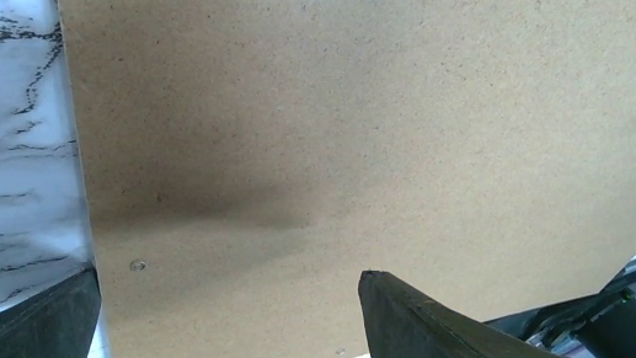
For the fingertips to be even with the board at pixel (347, 107), the arm must advance 3 centimeters.
With respect to the fingers, the board at pixel (347, 107) is located on the right.
